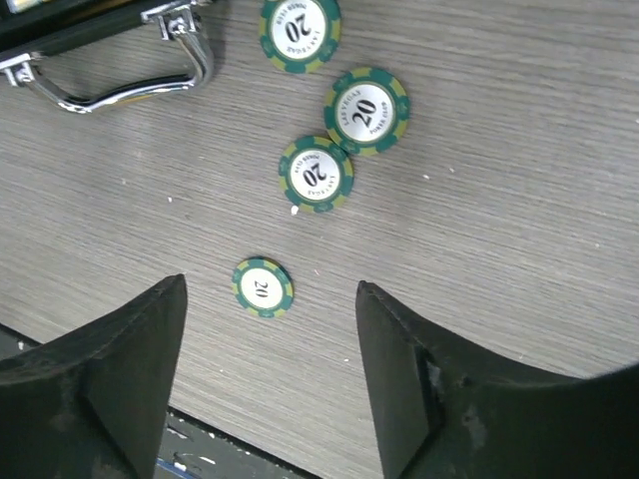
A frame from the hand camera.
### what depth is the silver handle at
Roughly 19.0 centimetres.

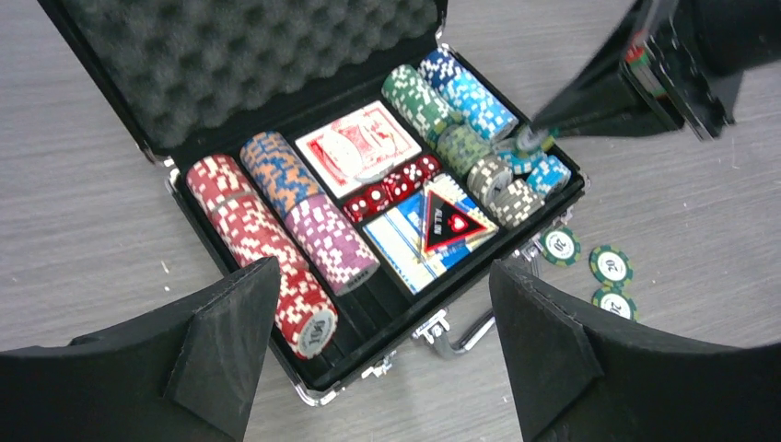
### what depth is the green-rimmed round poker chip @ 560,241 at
Roughly 35.7 centimetres.

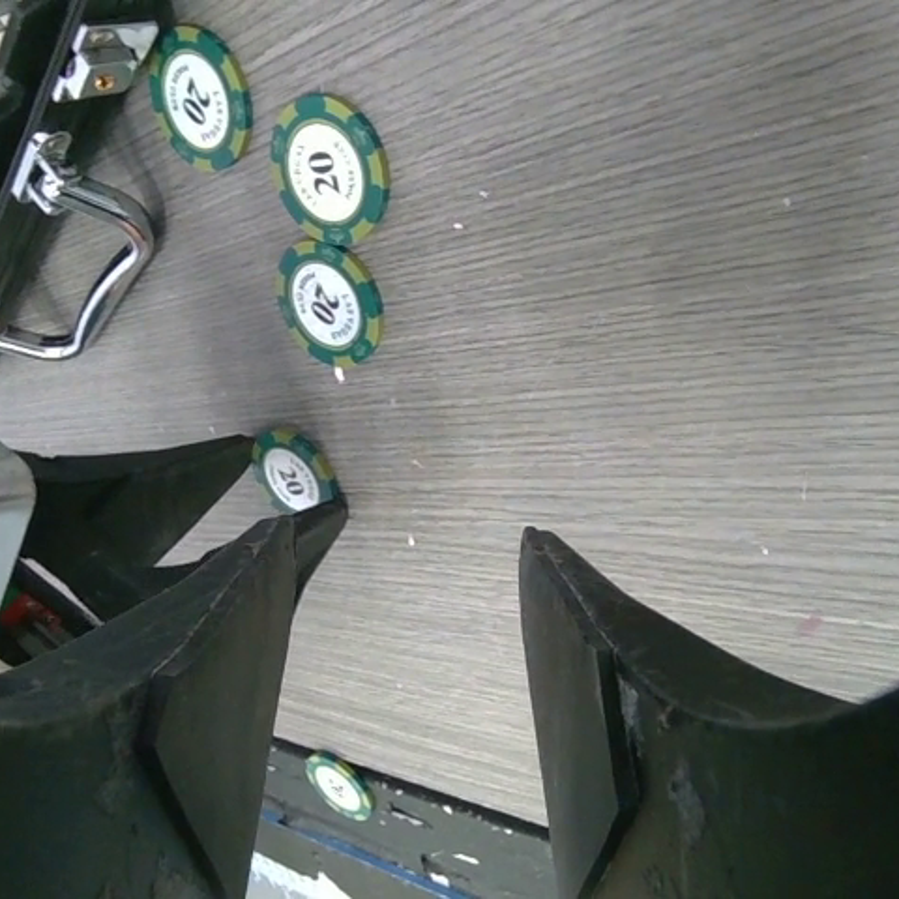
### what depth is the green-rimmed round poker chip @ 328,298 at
Roughly 24.1 centimetres.

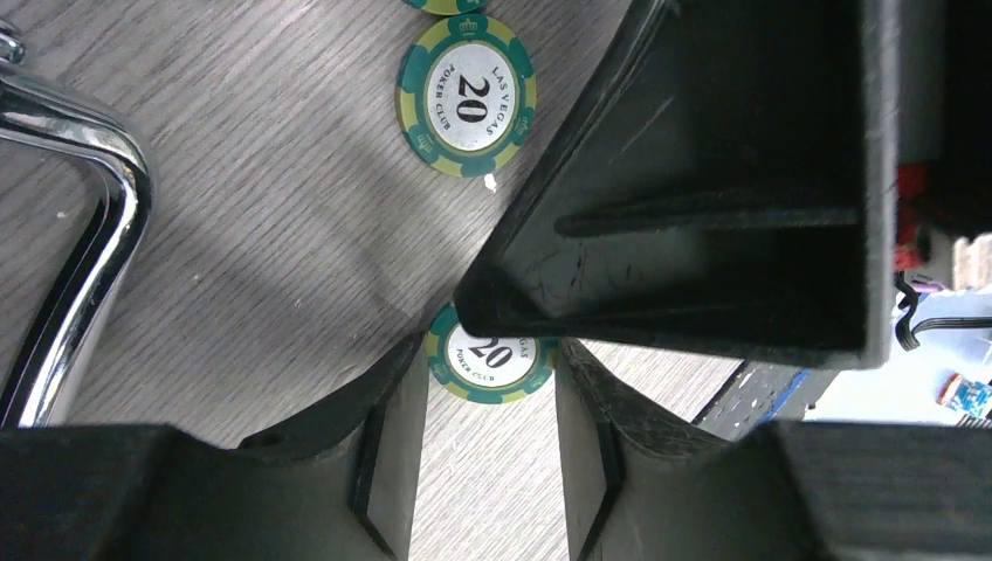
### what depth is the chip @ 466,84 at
Roughly 12.7 centimetres.

